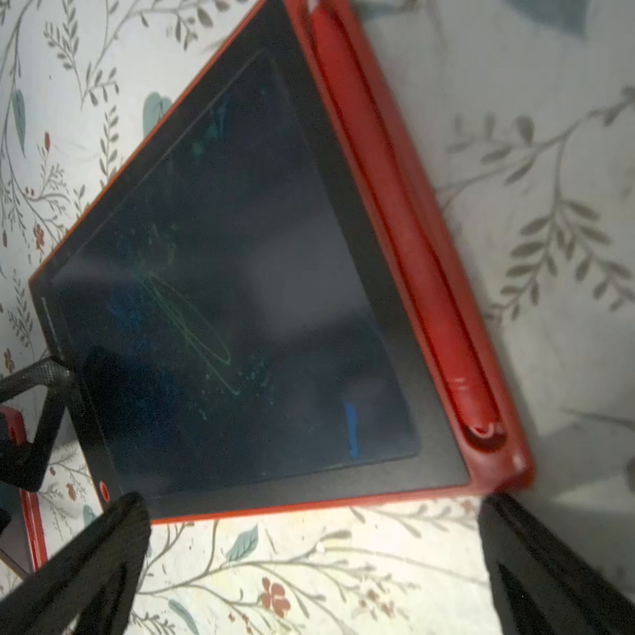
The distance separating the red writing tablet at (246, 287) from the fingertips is 69 millimetres.
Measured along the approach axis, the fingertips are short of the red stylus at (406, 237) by 27 millimetres.
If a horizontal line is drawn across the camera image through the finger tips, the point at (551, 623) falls below it.
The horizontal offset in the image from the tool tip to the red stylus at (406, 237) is 21 millimetres right.
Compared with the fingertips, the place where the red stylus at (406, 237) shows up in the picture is higher.
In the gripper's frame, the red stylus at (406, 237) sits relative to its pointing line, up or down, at 63 millimetres up.
